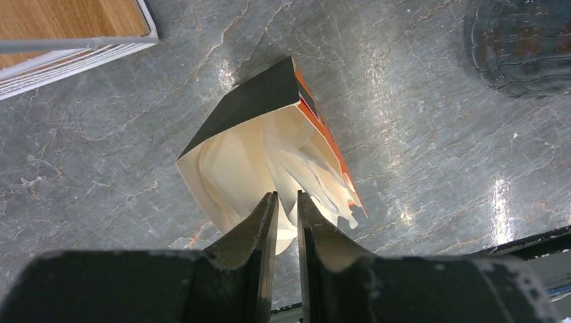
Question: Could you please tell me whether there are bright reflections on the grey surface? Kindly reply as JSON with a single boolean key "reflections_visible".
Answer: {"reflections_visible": true}

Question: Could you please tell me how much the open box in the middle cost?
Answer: Sorry, the photo can't show its price.

Question: Give me the range from the camera to the spot at 246,165. (in millimetres)
Answer: 137 millimetres

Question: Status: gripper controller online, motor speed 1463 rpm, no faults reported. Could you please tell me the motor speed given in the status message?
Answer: The reported motor speed is 1463 rpm.

Question: Guess how far point 273,95 is from the lens. (in millimetres)
Answer: 139 millimetres

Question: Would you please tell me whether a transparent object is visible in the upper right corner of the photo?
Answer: Yes, there is a transparent object in the upper right corner.

